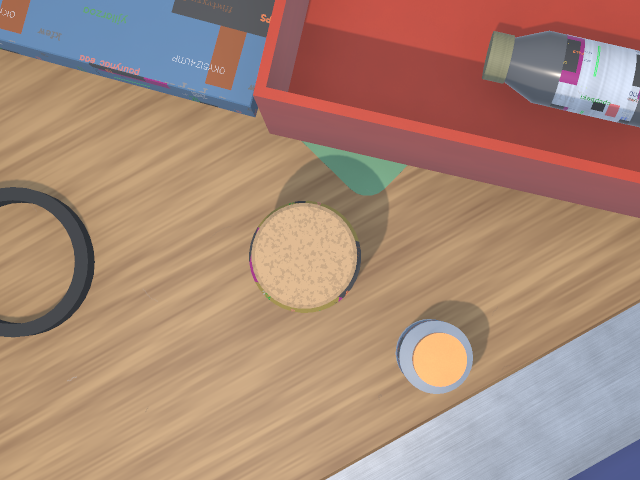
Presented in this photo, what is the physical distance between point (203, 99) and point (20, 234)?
0.477 feet

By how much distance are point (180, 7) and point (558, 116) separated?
0.24 meters

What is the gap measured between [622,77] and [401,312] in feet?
0.65

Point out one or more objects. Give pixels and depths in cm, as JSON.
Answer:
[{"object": "bottle", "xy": [434, 356], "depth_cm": 78.2}]

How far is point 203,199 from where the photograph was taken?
2.896ft

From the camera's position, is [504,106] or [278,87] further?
[504,106]

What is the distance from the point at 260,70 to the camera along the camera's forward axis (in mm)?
713

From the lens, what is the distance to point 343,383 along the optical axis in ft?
2.88

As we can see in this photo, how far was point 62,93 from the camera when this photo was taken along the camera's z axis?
0.89 meters

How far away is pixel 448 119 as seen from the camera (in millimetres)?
879

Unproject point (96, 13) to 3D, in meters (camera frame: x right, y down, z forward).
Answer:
(-0.133, -0.135, 0.836)

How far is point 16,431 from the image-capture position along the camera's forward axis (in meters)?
0.88

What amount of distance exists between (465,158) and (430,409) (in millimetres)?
182

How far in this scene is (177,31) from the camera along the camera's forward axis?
835mm

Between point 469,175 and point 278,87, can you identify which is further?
point 469,175

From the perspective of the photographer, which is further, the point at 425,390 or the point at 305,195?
the point at 305,195

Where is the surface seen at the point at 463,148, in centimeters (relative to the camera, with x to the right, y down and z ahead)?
(7.5, -4.8, 73.2)

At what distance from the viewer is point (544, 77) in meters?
0.84
